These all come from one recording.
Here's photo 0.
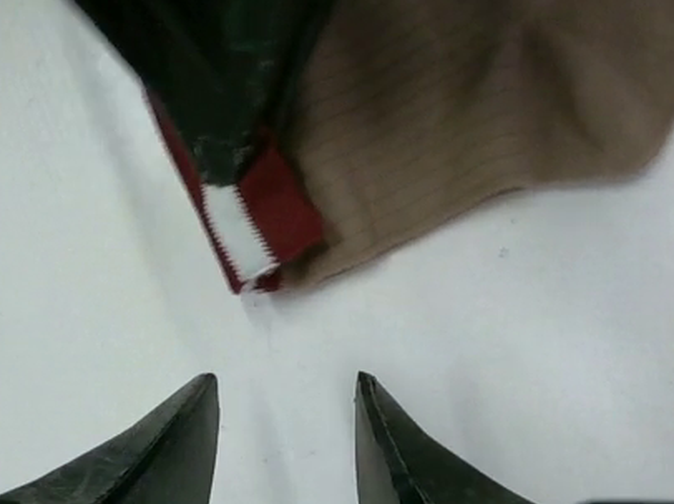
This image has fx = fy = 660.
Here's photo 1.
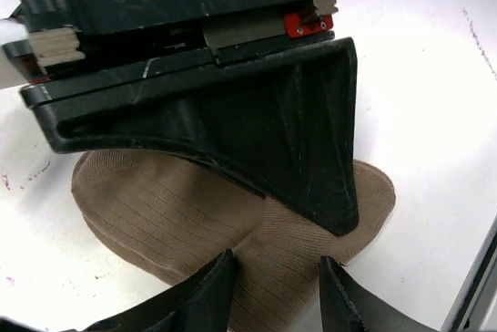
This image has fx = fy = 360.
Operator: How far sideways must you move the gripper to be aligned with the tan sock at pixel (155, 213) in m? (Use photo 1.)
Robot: Should be 0.060 metres left.
